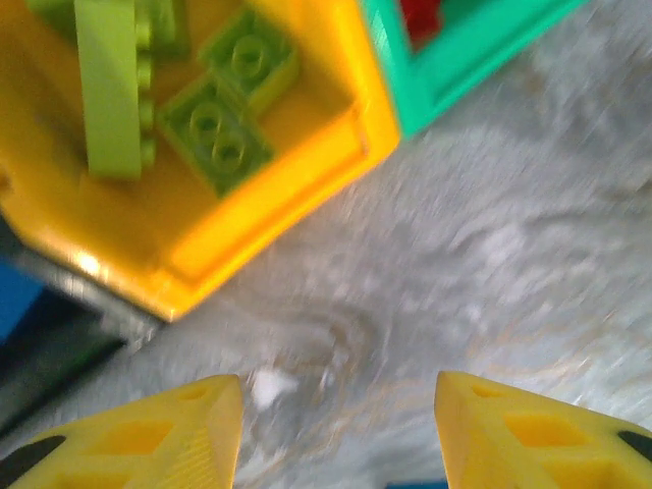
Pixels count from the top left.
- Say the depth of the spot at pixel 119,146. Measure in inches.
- Roughly 6 in from the viewpoint.
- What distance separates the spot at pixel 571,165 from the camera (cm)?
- I'd estimate 20 cm.
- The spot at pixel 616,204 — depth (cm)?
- I'd say 20 cm.
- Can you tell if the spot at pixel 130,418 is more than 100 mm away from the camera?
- Nope
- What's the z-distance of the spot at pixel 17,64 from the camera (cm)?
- 17 cm, roughly.
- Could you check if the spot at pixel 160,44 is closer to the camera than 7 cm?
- Nope
